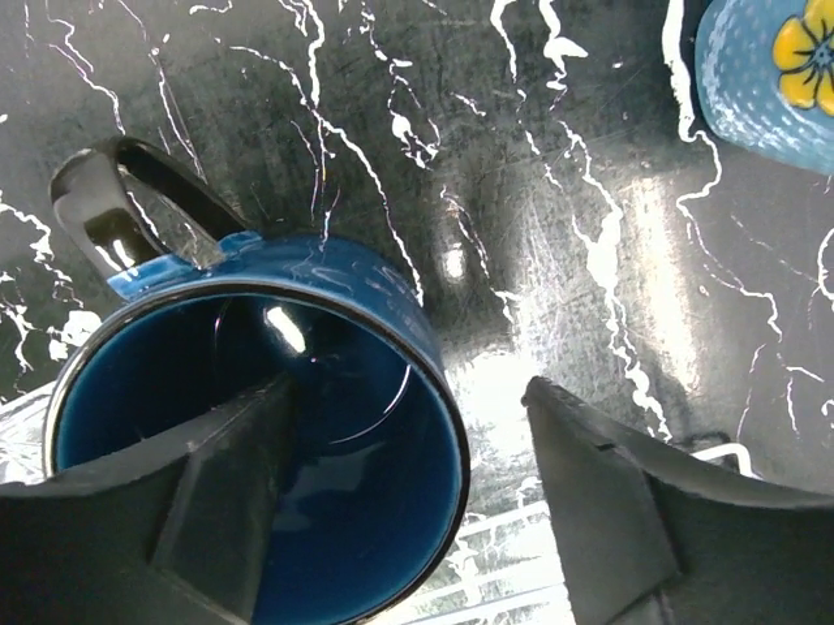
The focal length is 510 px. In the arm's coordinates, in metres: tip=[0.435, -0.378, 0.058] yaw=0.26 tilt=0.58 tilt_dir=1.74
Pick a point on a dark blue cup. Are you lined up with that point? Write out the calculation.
Dark blue cup: at (353, 392)
Spot straight below the gripper: (406, 338)
Gap right in the image ≈ -0.019 m
Gap up in the image ≈ -0.016 m
Image right, in the arm's axes = (cos(yaw), sin(yaw)) = (cos(0.26), sin(0.26)) = (0.966, 0.257)
Image up, in the arm's axes = (-sin(yaw), cos(yaw)) = (-0.257, 0.966)
Move = gap right · image right + gap up · image up = -0.019 · (0.966, 0.257) + (-0.016) · (-0.257, 0.966) = (-0.014, -0.020) m
Target = tip + move = (0.435, -0.378) + (-0.014, -0.020) = (0.421, -0.398) m
Distance to move = √((-0.014)² + (-0.020)²) = 0.024 m
Lined up (within 0.02 m)? 0.024 ≥ 0.02, so no
